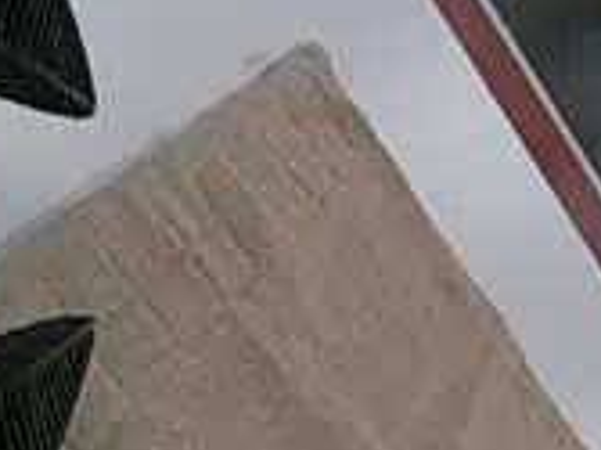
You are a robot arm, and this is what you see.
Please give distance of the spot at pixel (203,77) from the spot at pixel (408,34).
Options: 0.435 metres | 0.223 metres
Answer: 0.223 metres
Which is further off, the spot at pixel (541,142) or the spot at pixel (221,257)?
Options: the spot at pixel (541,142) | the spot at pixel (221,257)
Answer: the spot at pixel (541,142)
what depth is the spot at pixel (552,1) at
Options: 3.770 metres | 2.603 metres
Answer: 3.770 metres
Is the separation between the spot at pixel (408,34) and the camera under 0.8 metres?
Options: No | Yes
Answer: Yes
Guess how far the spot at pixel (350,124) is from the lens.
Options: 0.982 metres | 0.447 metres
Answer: 0.447 metres
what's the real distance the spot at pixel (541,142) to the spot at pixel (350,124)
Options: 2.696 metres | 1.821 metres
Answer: 2.696 metres
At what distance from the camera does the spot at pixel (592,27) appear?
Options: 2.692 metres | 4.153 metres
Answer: 4.153 metres
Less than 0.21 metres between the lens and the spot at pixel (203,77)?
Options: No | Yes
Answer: No
